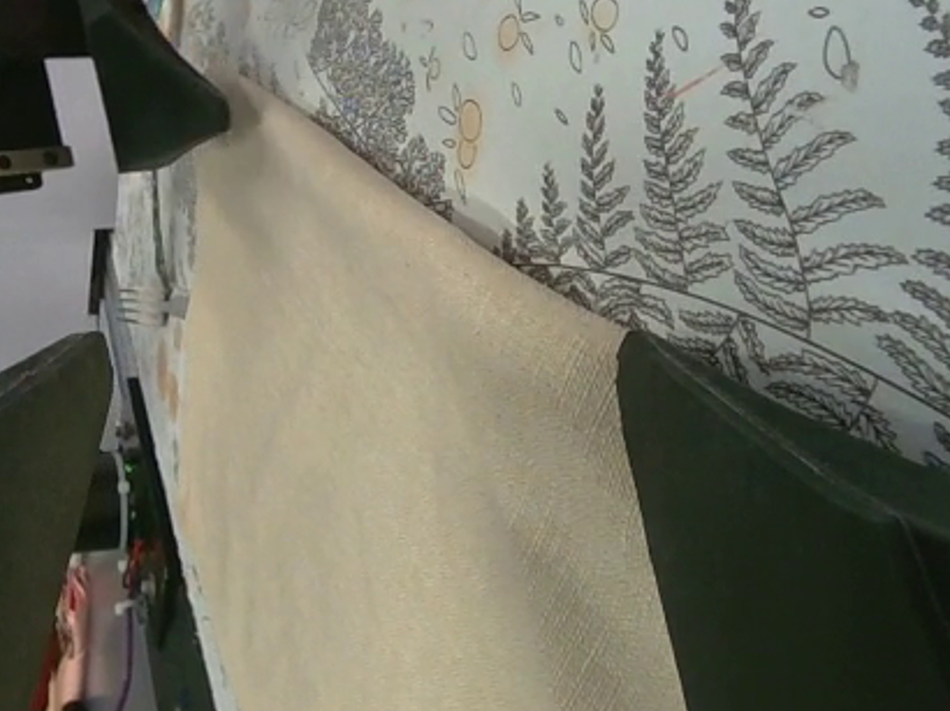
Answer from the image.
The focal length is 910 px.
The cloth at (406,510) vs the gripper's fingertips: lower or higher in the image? lower
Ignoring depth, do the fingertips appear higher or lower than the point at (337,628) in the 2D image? higher
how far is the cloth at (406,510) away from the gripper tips 10.1 cm
